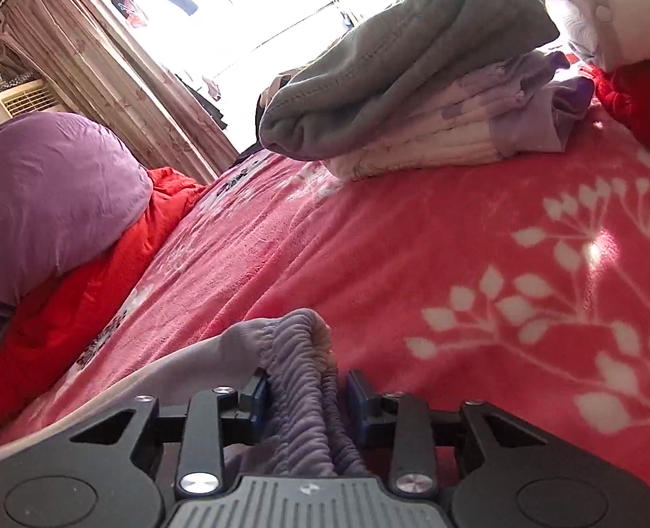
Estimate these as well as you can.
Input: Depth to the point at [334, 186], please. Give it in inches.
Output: 14in
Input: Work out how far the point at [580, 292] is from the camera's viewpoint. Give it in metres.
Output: 0.12m
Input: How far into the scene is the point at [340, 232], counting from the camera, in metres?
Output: 0.26m
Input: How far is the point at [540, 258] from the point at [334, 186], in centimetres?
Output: 24cm
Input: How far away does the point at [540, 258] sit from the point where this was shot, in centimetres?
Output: 14cm
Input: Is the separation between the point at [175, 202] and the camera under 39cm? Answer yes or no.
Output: No
